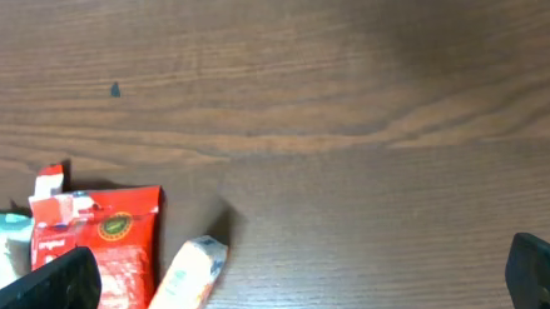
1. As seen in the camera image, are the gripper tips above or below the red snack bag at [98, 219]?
below
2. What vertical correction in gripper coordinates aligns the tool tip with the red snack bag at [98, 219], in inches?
down by 5.8 inches
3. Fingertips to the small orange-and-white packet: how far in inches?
9.2 inches
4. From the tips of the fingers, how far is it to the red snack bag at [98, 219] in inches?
12.3 inches
